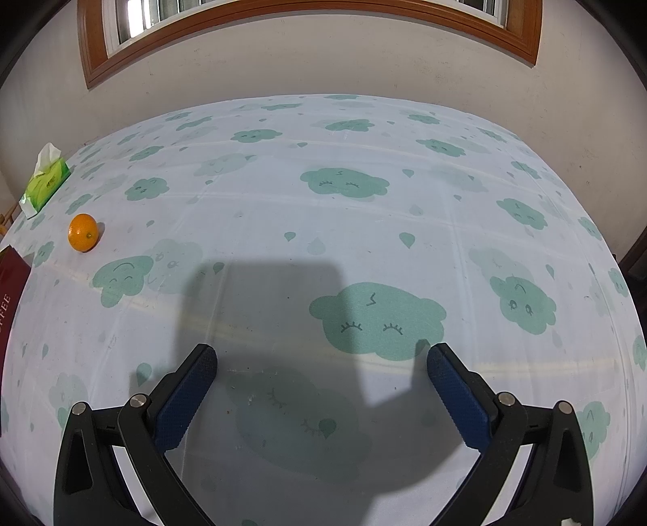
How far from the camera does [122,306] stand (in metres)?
0.12

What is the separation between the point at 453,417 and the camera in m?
0.08

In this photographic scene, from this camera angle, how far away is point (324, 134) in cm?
25.8

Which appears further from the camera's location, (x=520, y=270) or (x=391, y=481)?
(x=520, y=270)

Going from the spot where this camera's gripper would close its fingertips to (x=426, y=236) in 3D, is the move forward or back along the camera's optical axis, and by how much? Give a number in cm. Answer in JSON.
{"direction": "forward", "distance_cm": 3.0}

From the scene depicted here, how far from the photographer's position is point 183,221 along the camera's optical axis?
0.560 ft

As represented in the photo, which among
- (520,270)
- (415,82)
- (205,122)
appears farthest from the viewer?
(415,82)

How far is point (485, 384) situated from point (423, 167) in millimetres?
213

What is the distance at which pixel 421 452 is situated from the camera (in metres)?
0.08

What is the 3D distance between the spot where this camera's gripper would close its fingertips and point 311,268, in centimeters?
4.3

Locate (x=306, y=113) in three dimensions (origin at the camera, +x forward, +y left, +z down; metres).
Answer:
(0.313, 0.024, -0.240)

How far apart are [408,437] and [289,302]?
0.09m

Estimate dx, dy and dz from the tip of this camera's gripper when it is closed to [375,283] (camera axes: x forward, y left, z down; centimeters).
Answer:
(0.7, -2.8, -3.2)

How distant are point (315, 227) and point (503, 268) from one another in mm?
137

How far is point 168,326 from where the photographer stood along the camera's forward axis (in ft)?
0.39

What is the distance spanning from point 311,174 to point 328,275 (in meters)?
0.11

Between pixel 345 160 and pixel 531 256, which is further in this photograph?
pixel 345 160

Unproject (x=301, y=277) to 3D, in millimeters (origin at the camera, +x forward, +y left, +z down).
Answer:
(139, 12, 2)

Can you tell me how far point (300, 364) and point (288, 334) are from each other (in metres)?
0.02

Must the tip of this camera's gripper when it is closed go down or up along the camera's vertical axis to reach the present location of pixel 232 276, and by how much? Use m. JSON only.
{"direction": "up", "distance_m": 0.036}

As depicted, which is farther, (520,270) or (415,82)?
(415,82)

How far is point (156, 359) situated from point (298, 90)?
2.278 feet

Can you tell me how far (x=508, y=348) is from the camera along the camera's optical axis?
10.9cm

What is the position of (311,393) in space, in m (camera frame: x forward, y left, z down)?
(0.102, 0.005, 0.052)

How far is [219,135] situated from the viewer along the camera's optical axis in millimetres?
274

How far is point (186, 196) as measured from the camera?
191mm

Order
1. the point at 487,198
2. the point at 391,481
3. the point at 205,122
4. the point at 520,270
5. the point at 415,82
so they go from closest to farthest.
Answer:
the point at 391,481 < the point at 520,270 < the point at 487,198 < the point at 205,122 < the point at 415,82
